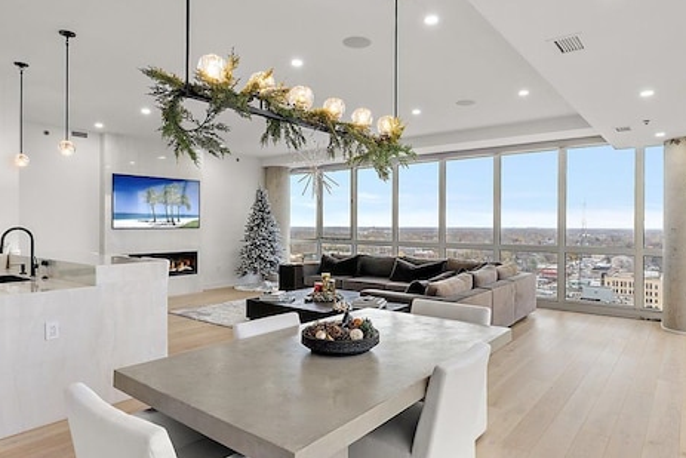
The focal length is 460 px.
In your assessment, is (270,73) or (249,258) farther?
(249,258)

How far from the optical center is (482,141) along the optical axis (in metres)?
7.37

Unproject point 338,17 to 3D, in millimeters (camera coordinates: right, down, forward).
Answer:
(-31, -1556, 3388)

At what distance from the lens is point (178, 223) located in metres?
8.86

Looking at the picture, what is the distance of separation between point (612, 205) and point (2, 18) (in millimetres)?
7623

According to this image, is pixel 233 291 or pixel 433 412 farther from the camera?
pixel 233 291

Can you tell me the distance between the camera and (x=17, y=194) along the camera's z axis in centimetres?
490

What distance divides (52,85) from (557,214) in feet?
23.6

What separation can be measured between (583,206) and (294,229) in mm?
6226

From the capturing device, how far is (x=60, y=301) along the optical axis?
3226 millimetres

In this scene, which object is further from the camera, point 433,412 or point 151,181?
point 151,181

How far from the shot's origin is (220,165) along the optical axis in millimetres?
9618

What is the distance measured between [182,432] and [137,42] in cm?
338

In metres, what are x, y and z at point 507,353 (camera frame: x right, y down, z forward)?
(1.75, 1.32, 4.86)

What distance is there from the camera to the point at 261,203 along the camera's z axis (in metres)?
9.67

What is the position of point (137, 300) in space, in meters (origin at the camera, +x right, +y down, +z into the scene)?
(-1.63, 0.56, 3.68)

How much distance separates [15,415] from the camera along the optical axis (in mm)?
3039

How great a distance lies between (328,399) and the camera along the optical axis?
1585 mm

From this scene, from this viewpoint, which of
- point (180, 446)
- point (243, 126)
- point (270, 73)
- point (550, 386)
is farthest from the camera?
point (243, 126)

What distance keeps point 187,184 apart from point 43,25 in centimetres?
547

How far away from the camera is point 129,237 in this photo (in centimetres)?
819

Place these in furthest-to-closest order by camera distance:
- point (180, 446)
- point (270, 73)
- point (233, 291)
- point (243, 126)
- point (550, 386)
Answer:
point (233, 291) → point (243, 126) → point (550, 386) → point (270, 73) → point (180, 446)

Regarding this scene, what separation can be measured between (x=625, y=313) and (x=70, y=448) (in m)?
7.04
